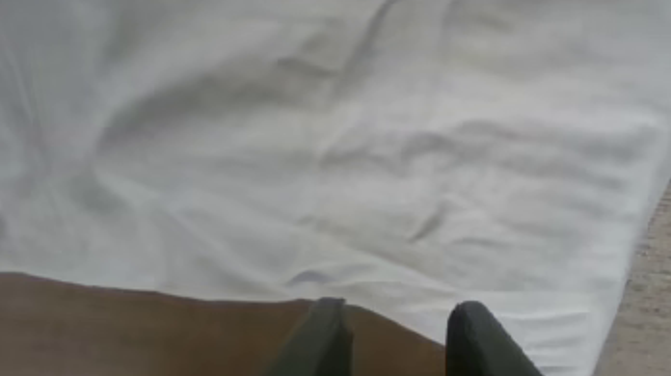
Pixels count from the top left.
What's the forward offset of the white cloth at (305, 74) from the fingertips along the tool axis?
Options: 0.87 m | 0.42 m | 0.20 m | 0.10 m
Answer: 0.10 m
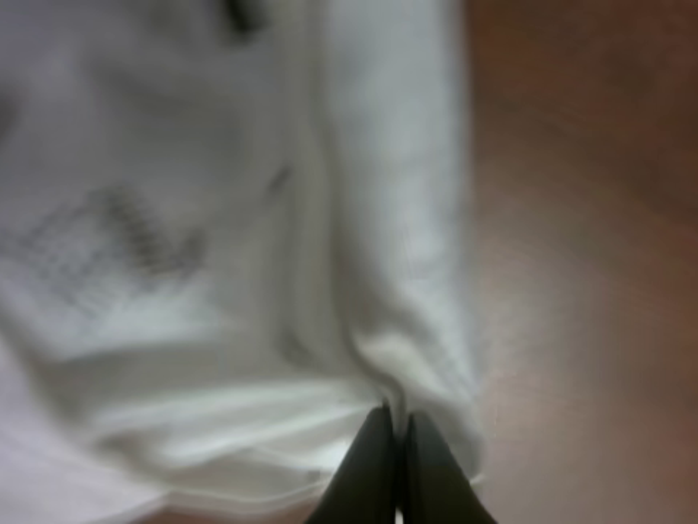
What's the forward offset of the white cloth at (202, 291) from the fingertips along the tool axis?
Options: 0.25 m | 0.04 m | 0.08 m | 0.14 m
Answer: 0.04 m
